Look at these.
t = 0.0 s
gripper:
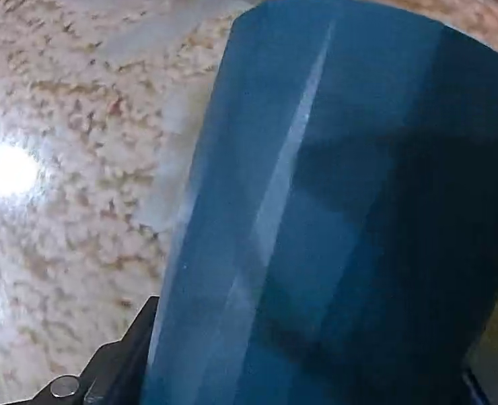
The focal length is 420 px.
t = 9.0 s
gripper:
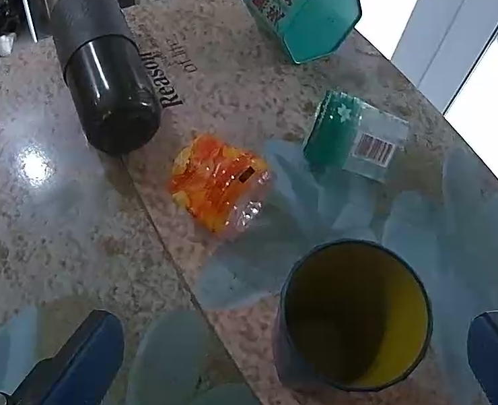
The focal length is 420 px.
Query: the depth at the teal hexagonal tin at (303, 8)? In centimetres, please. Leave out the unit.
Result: 36.7
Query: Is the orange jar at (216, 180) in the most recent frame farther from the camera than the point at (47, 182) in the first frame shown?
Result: Yes.
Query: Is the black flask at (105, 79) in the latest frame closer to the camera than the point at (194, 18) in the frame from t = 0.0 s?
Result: No.
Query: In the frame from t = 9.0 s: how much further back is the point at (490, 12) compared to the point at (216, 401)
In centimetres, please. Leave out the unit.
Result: 32.4
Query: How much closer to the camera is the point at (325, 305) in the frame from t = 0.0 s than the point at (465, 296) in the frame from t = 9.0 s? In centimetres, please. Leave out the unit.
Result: 25.4
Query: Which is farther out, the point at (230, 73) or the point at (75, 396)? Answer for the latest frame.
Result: point at (230, 73)
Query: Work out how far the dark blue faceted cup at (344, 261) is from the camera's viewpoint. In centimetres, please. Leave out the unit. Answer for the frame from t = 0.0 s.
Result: 6.1
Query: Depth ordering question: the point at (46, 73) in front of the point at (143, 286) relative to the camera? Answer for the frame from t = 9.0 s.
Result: No.
